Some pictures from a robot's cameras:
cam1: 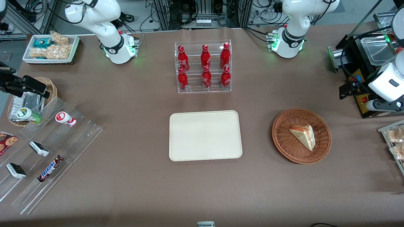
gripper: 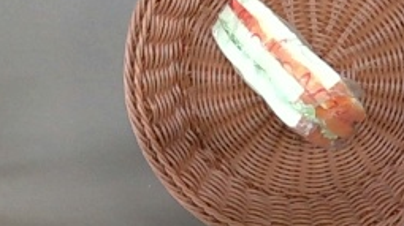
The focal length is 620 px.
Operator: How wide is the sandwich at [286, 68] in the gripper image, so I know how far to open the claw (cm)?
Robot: Approx. 4.9cm.
